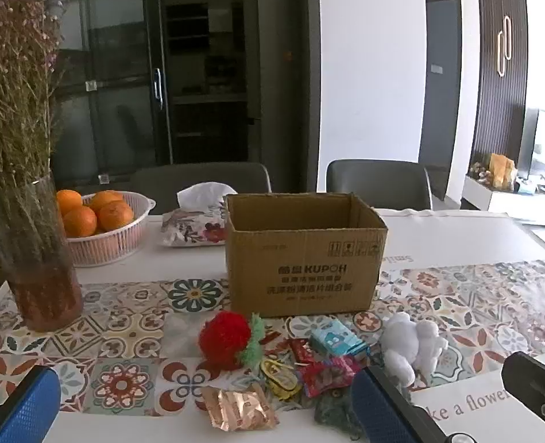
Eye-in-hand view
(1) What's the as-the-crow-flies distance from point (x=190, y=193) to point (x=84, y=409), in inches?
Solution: Straight line: 19.2 inches.
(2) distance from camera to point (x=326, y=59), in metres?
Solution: Its depth is about 1.562 metres.
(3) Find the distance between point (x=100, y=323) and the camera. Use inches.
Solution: Somewhere near 19.7 inches.
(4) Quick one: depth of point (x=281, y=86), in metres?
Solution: 1.806 metres.
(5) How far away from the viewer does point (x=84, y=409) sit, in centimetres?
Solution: 34.9 centimetres or so.
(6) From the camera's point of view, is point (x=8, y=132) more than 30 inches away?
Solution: no
